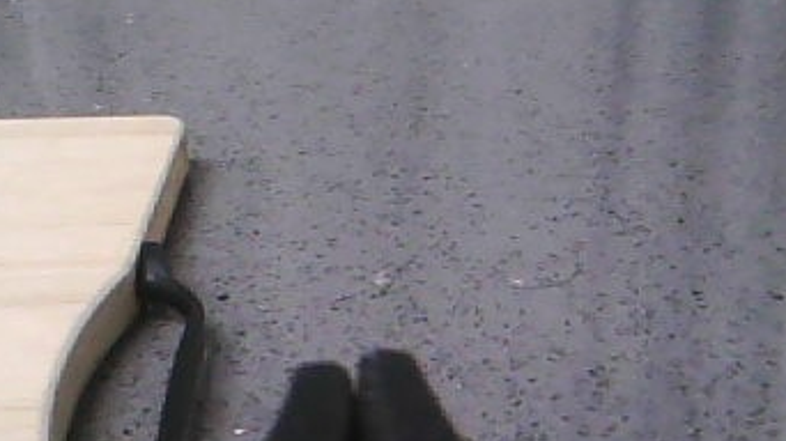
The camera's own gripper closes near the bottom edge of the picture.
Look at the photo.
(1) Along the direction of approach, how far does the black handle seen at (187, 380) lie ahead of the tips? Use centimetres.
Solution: 12.4 centimetres
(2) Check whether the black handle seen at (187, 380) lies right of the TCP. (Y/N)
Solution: N
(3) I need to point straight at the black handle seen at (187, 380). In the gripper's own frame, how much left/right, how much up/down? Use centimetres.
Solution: 3.9 centimetres left and 7.2 centimetres down
